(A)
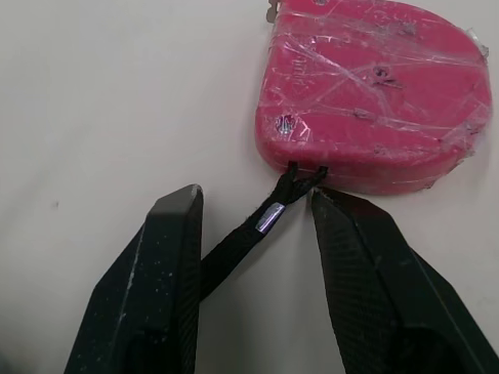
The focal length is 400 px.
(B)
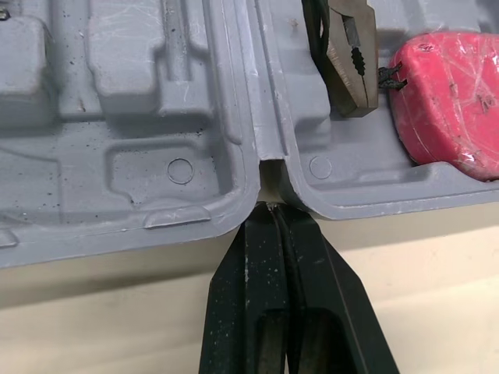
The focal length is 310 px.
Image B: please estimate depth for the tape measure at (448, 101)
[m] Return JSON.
{"result_m": 0.105}
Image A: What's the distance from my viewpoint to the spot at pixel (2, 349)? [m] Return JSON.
{"result_m": 0.087}
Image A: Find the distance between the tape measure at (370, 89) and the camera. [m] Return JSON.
{"result_m": 0.104}
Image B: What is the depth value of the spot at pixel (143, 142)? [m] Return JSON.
{"result_m": 0.097}
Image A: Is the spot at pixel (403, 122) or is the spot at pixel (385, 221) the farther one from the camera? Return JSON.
{"result": "spot at pixel (403, 122)"}
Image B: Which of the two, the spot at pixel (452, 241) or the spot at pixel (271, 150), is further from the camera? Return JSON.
{"result": "spot at pixel (452, 241)"}
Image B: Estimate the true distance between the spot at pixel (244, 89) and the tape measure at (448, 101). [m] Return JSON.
{"result_m": 0.074}
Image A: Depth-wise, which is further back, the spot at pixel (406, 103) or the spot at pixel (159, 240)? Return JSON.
{"result": "spot at pixel (406, 103)"}
